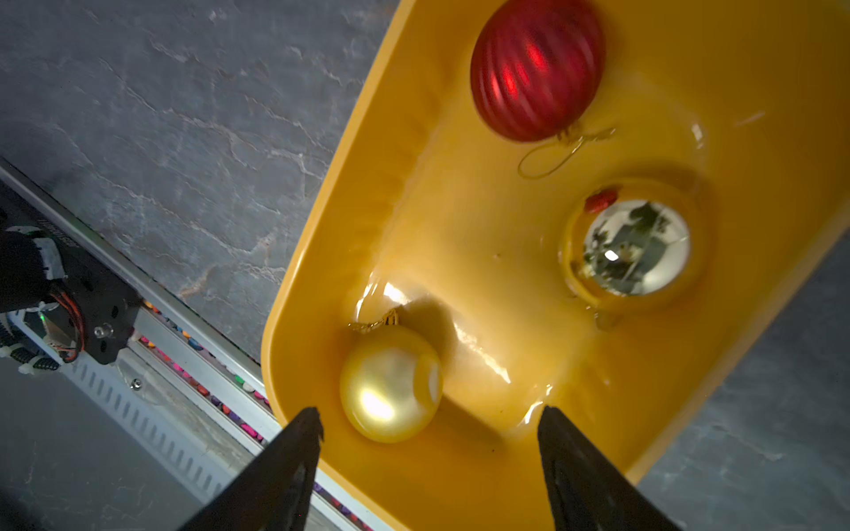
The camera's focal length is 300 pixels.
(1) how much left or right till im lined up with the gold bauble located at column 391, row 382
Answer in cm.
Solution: 1.9 cm left.
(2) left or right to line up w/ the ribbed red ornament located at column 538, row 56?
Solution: Right.
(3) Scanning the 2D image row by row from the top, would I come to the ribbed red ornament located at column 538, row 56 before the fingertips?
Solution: Yes.
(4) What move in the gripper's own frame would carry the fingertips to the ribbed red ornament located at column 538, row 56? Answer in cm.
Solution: 4.2 cm right / 10.2 cm up / 7.5 cm forward.
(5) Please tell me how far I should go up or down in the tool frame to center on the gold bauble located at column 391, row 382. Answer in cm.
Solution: 3.3 cm down.
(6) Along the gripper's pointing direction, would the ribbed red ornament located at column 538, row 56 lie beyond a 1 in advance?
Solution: Yes.
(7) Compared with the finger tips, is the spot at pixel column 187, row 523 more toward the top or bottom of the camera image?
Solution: Bottom.
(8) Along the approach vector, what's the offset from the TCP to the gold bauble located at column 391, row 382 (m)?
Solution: 0.047 m.
